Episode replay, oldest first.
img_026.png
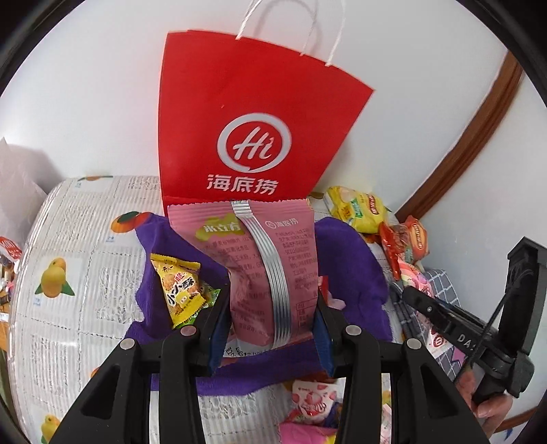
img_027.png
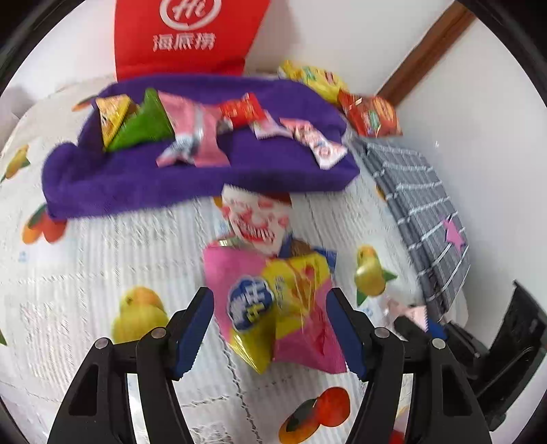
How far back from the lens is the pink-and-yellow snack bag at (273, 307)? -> I'd estimate 12.4 centimeters.
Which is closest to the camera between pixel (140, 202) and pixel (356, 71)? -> The nearer one is pixel (140, 202).
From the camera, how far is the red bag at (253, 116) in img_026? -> It's roughly 19.4 centimeters from the lens.
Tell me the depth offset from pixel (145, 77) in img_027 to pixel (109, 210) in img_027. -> Estimated -5.1 centimeters.
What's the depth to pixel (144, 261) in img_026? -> Maybe 25.6 centimeters.
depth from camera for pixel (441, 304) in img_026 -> 15.0 centimeters from the camera.
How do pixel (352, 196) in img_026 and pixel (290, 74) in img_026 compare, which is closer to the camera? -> Looks like pixel (290, 74) in img_026.
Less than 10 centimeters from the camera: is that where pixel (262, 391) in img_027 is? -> No.
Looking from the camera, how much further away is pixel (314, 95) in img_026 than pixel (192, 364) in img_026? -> It's 11.8 centimeters farther away.
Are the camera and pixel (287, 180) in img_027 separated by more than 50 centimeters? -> No.
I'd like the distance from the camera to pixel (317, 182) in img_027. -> It's about 22.9 centimeters away.
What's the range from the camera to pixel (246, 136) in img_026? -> It's about 21.4 centimeters away.
